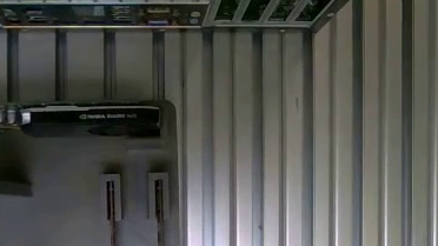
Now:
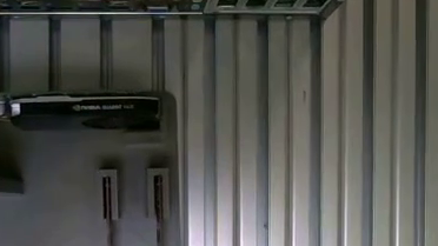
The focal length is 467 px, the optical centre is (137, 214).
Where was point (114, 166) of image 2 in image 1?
[117, 171]
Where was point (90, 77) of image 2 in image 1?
[94, 85]
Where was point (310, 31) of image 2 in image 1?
[302, 42]
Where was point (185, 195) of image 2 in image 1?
[184, 198]
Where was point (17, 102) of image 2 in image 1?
[27, 112]
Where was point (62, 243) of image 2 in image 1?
[68, 243]
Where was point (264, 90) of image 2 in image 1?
[259, 98]
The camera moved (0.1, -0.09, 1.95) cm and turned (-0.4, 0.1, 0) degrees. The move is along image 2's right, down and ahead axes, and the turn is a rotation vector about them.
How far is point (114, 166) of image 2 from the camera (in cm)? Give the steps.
In image 1: (117, 171)
Lens distortion: small
Without the rotation = (117, 171) rotated by (0.4, -0.1, 0) degrees = (116, 168)
Disparity in x = 116 - 114 = 2 px, too small to triangulate
Estimated depth ~ 34.6 cm
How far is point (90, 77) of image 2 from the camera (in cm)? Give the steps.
In image 1: (94, 85)
Lens distortion: small
Without the rotation = (94, 85) rotated by (0.4, -0.1, 0) degrees = (93, 81)
Disparity in y = 81 - 77 = 4 px, too small to triangulate
Estimated depth ~ 35.2 cm
